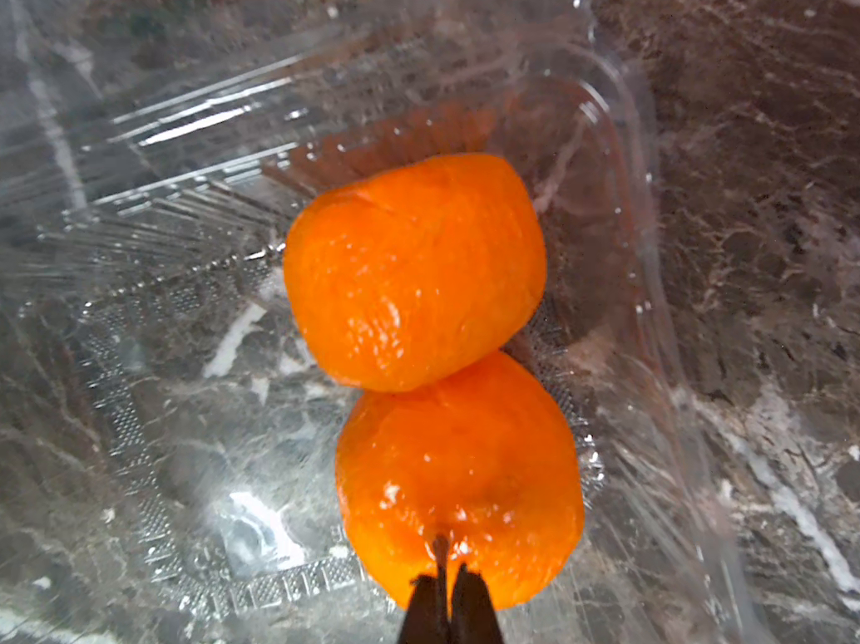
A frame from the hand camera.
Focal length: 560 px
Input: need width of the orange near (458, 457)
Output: 5.1 centimeters
